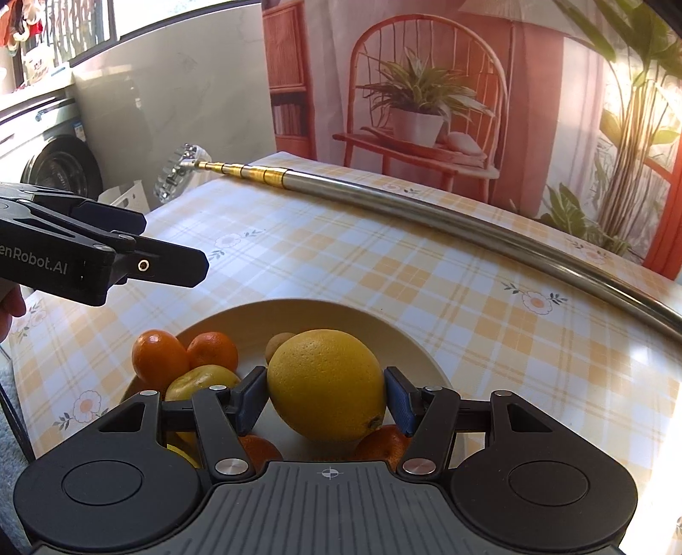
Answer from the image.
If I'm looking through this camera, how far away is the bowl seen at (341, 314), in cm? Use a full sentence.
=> Along the camera's viewing axis, the bowl seen at (341, 314) is 21.1 cm out.
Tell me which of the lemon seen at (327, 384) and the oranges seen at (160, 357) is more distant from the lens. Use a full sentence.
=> Of the lemon seen at (327, 384) and the oranges seen at (160, 357), the more remote from the camera is the oranges.
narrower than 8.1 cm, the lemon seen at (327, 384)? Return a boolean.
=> True
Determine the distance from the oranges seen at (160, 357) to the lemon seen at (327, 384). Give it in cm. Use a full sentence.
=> Measured in 3D, the distance from the oranges seen at (160, 357) to the lemon seen at (327, 384) is 10.5 cm.
